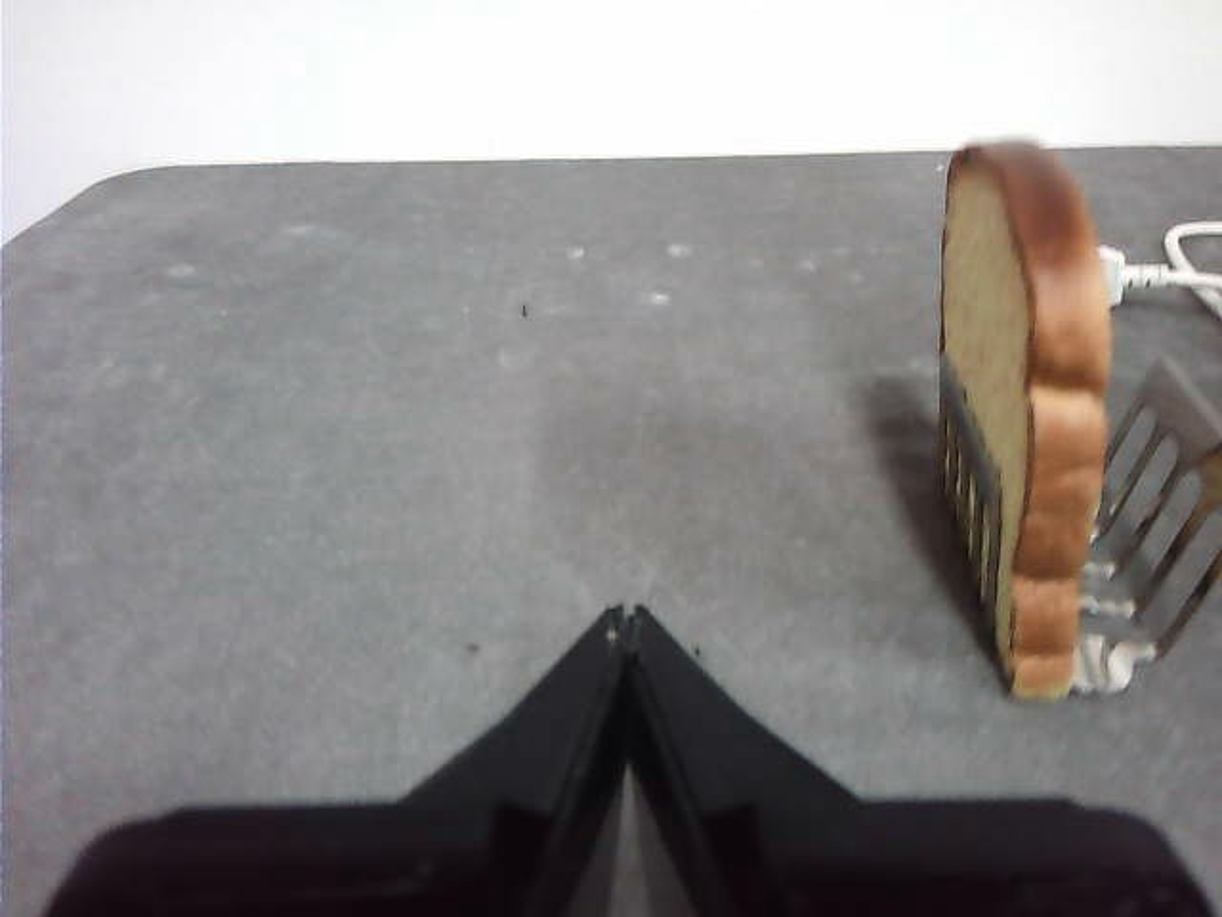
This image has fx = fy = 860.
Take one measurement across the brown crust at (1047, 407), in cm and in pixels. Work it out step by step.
Actual size ≈ 13.8 cm
Opposite edges: (1015, 143), (1076, 640)
Size in the image = √((1076 - 1015)² + (640 - 143)²) = 501 px
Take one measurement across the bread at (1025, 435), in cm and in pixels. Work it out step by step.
Actual size ≈ 15.6 cm
Opposite edges: (1025, 144), (1025, 696)
Size in the image = 696 - 144 = 552 px
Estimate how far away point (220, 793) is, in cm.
23.5
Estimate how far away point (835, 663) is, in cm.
27.0
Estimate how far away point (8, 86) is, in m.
0.641
